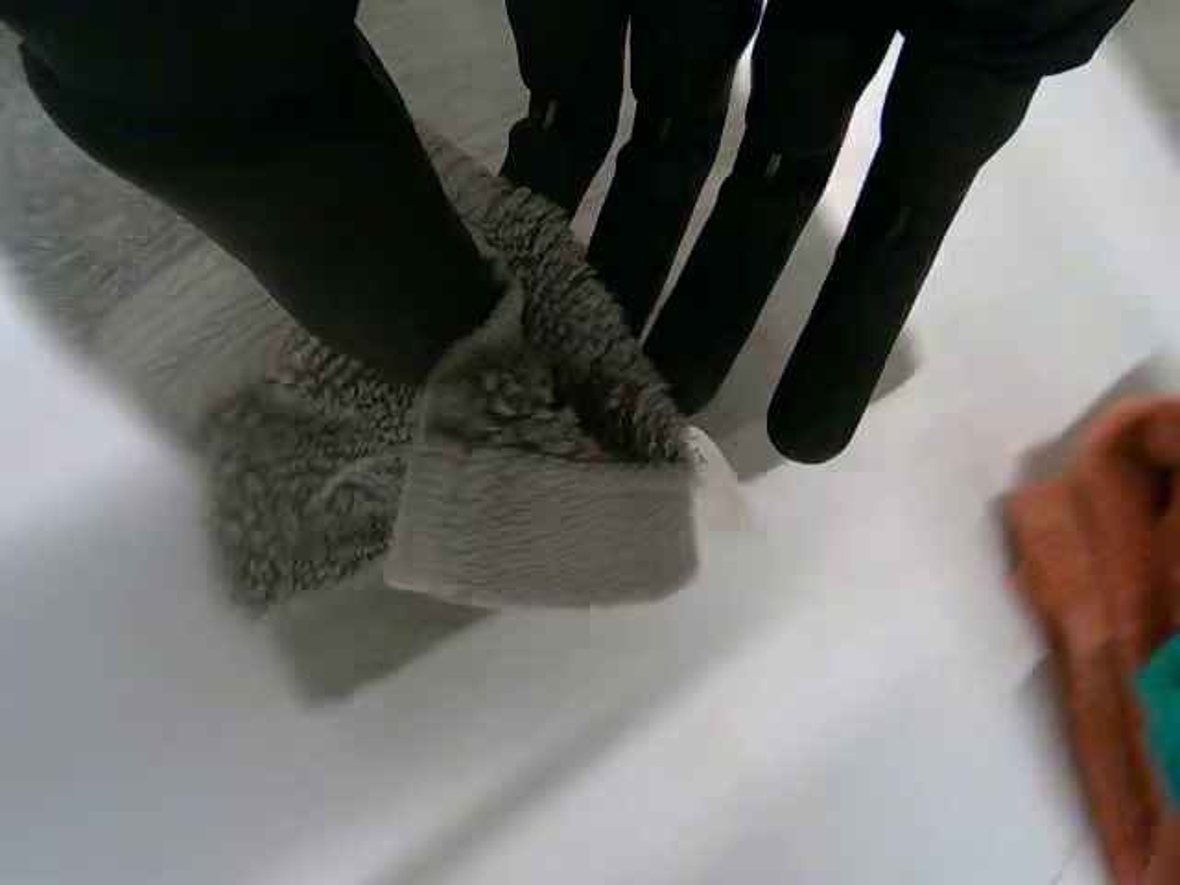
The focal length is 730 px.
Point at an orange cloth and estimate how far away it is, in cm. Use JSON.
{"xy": [1096, 530], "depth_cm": 24.1}
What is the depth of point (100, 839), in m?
0.138
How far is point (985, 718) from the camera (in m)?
0.240
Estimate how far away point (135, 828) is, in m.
0.140
